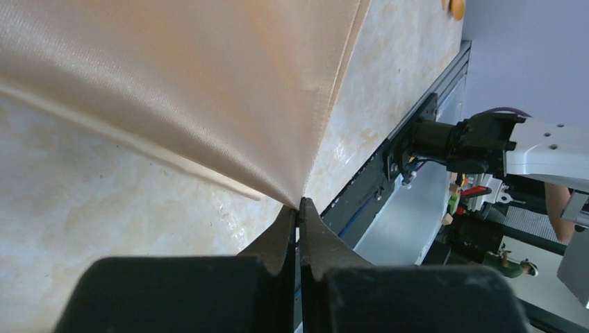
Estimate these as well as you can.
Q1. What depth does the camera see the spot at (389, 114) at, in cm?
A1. 43.5cm

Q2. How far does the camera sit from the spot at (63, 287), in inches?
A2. 6.4in

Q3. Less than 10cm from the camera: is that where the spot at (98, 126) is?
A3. Nope

